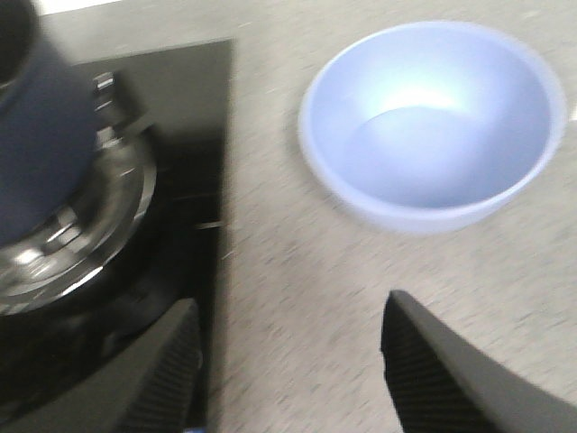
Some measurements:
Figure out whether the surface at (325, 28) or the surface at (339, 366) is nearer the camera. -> It's the surface at (339, 366).
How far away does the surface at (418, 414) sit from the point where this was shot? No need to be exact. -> Roughly 4 in.
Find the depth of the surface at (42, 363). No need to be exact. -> Approximately 12 in.
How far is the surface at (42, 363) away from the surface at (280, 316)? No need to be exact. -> Straight line: 6 in.
